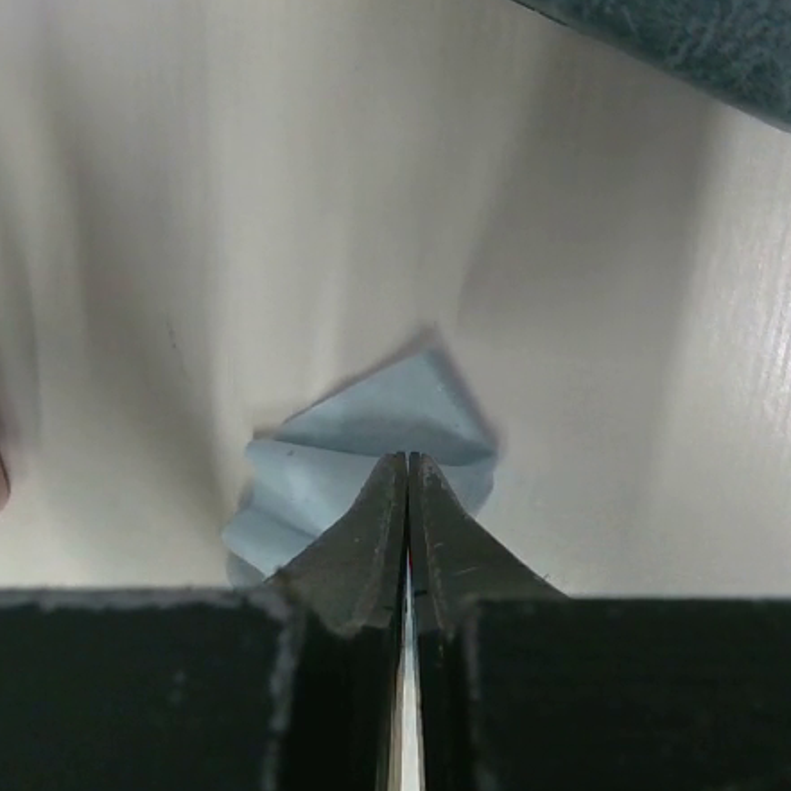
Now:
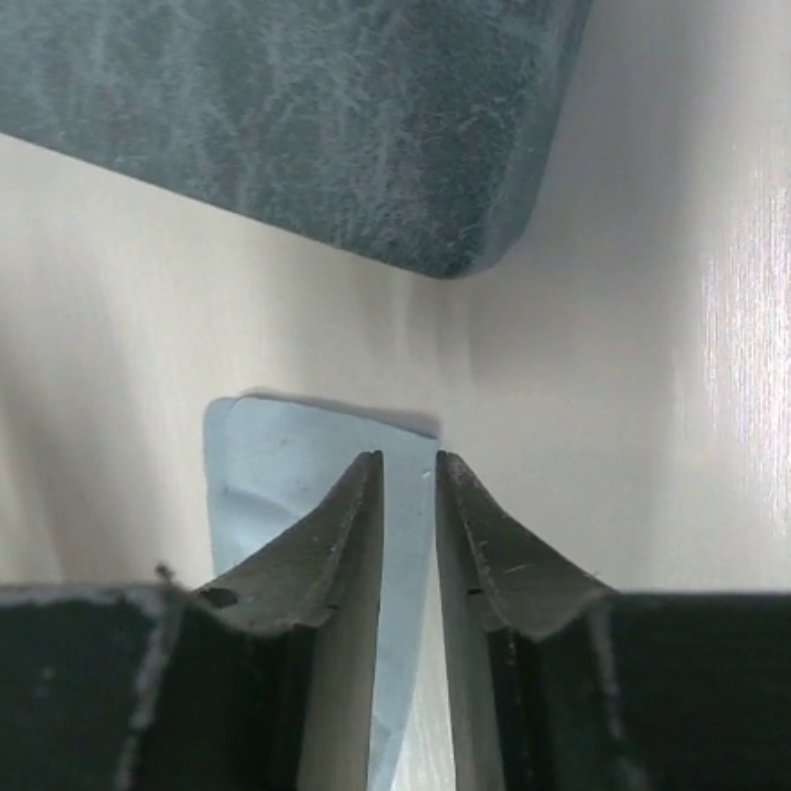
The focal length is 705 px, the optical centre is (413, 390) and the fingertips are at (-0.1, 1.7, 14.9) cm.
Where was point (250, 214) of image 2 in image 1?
[562, 3]
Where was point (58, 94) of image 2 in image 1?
out of view
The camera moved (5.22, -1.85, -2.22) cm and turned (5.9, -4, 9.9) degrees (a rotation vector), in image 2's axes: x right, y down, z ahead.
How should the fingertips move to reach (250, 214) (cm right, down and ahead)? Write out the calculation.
Same point in image 1: (562, 3)
Lens distortion: small
Without the rotation = (562, 3) rotated by (-5.9, 4, -9.9) degrees = (544, 65)
Shift in x = 544 - 250 = 294 px
Pixels from centre = 544 - 413 = 131 px
Depth = (focal length * move right - pixels from centre * move ahead) / shift = (705 * 5.22 - 131 * (-2.22)) / 294 = (3680.1 - (-290.82)) / 294 = 3970.92 / 294 = 13.5 cm
Right of the camera = (x - centre x) * depth / focal length = (250 - 413) * 13.5 / 705 = -3.1 cm
Down from the camera = (y - centre y) * depth / focal length = (214 - 390) * 13.5 / 705 = -3.4 cm
Offset = (right, down, depth) - fingertips = (-3.1, -3.4, 13.5) - (-0.1, 1.7, 14.9) = (-3.0, -5.1, -1.4) cm
Between the fingers? no
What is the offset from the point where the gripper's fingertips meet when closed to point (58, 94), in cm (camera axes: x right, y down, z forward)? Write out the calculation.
Same point in image 1: out of view, so can't triangulate
Estimated depth ~ 14.1 cm
Right of the camera = (x - centre x) * depth / focal length = (58 - 413) * 14.1 / 705 = -7.1 cm
Down from the camera = (y - centre y) * depth / focal length = (94 - 390) * 14.1 / 705 = -5.9 cm
Offset = (right, down, depth) - fingertips = (-7.1, -5.9, 14.1) - (-0.1, 1.7, 14.9) = (-7.0, -7.6, -0.8) cm
Between the fingers? no
